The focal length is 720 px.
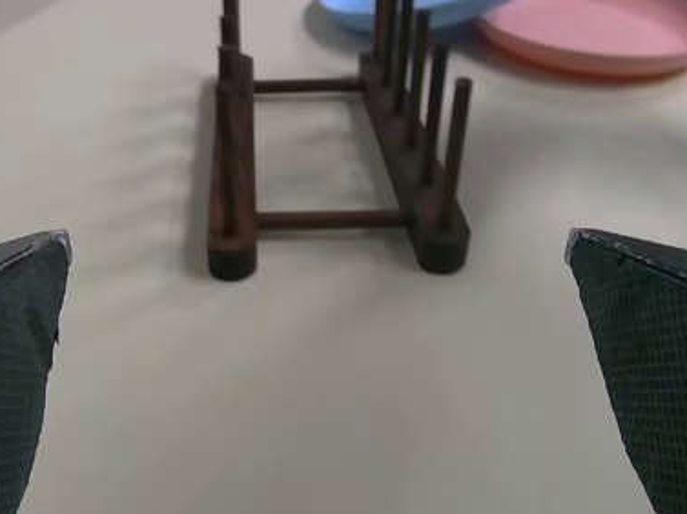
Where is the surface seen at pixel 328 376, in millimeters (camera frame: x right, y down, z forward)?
(-7, 47, 291)

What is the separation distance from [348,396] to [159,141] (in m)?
0.22

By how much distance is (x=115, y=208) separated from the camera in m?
0.37

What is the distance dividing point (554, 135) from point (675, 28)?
0.22 meters

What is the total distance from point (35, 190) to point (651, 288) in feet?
1.18

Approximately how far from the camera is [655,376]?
0.09 metres

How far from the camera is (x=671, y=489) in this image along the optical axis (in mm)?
85

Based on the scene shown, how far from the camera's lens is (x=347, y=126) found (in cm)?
44.6

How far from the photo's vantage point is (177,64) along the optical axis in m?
0.51

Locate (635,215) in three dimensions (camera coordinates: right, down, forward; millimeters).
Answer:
(148, -22, 388)

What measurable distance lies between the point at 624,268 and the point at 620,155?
1.216ft

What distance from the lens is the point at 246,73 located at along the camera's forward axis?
0.45 m

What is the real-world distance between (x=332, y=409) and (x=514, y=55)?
1.168ft

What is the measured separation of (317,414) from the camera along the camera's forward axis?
27.5cm

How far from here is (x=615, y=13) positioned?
1.999 feet

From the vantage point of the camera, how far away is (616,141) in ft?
1.48

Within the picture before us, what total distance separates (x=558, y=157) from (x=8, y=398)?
0.40 metres

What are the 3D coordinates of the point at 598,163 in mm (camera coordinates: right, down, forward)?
(144, -54, 428)
